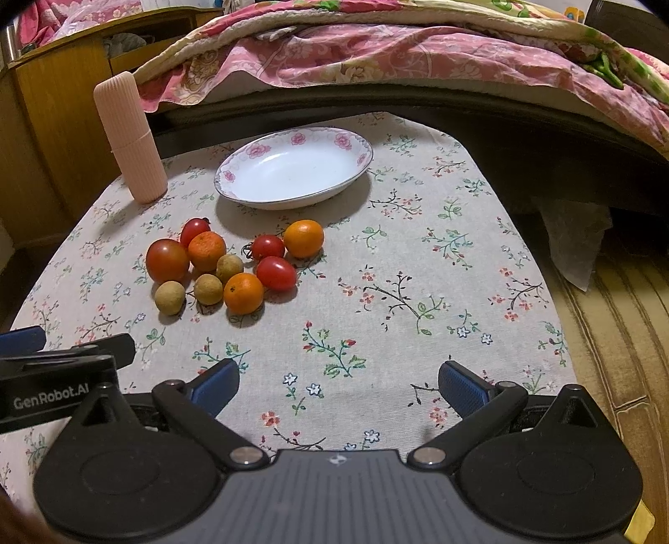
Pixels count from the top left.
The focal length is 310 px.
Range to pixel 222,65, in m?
0.338

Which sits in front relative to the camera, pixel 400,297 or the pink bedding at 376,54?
pixel 400,297

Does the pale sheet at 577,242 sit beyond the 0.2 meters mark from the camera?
yes

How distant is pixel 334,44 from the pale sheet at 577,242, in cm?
67.2

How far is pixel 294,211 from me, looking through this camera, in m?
0.313

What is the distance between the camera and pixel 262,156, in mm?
373

